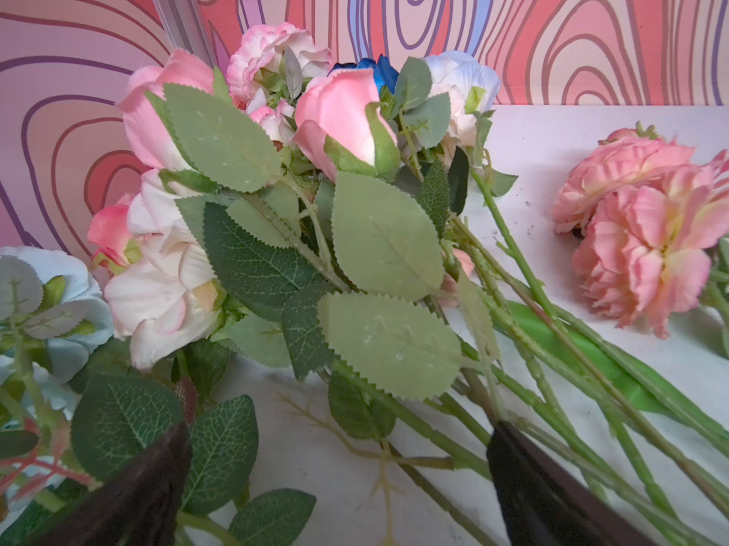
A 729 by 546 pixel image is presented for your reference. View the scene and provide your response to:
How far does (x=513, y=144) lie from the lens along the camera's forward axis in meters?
0.31

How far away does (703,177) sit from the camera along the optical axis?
0.16 m

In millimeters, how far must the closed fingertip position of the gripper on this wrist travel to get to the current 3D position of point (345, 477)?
67

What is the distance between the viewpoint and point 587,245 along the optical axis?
0.18 metres

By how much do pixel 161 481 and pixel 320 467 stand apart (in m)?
0.09

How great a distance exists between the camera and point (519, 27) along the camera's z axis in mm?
342

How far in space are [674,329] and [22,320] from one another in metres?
0.36

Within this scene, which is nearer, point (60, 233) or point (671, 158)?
point (671, 158)

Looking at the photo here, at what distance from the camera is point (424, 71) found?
208 mm

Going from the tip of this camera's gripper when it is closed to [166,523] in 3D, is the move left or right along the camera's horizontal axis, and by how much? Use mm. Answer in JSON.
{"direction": "left", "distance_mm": 48}

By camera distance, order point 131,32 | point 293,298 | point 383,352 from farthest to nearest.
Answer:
point 131,32 > point 293,298 > point 383,352

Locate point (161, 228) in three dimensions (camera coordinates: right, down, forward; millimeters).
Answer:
(-104, -21, 148)

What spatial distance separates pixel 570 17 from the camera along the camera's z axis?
33.2cm

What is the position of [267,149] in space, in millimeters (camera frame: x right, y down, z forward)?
(-45, -54, 137)

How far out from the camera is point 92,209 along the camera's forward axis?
0.919ft

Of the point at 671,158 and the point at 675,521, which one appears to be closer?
the point at 675,521

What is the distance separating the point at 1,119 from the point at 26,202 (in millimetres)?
58

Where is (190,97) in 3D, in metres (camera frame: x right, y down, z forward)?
(-0.077, -0.072, 0.127)

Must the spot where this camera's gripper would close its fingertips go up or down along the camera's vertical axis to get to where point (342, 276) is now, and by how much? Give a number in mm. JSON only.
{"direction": "up", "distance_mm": 48}

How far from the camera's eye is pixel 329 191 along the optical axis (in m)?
0.15

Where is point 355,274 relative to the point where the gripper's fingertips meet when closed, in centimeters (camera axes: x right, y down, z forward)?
(0.4, -4.9, 3.3)

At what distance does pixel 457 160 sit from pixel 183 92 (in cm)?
14.6

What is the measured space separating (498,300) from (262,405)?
0.14 meters

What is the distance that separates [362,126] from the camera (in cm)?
15.0

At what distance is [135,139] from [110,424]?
0.401ft

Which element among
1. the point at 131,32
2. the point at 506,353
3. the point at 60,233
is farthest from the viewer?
the point at 131,32

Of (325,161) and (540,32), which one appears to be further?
(540,32)
